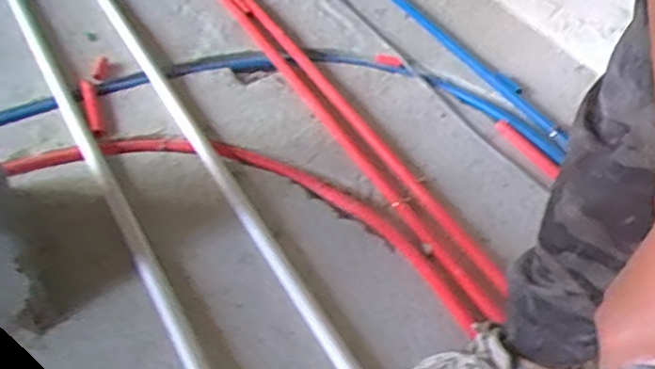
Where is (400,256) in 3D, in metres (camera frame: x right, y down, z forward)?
(0.112, 0.111, 1.014)

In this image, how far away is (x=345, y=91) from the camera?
4.276 feet

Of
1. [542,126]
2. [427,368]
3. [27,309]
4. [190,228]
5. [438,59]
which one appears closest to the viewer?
[427,368]

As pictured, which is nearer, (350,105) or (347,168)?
(347,168)

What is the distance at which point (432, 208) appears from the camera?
1.075m

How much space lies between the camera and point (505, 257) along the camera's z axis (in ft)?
3.338

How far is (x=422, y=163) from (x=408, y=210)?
0.391 ft

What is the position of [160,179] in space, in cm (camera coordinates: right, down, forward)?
(-28.4, -0.9, 112.0)

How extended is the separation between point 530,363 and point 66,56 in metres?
1.002

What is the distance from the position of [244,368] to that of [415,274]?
291 millimetres

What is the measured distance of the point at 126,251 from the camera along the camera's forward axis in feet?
3.301

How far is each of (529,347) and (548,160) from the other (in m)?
0.517

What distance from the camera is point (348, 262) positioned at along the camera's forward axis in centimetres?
100.3

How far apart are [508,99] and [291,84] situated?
42.3 centimetres

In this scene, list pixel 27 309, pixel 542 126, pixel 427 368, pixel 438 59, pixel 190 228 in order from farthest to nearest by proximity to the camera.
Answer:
pixel 438 59
pixel 542 126
pixel 190 228
pixel 27 309
pixel 427 368

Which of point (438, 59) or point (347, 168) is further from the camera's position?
point (438, 59)

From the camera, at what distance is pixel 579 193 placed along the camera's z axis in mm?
543

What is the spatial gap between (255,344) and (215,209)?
0.860 ft

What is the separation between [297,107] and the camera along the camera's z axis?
1.243 meters

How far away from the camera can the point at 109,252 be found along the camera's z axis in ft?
3.279

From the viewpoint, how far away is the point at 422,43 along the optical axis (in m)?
1.401

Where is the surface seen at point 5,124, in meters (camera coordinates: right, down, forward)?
(-0.577, -0.107, 1.181)
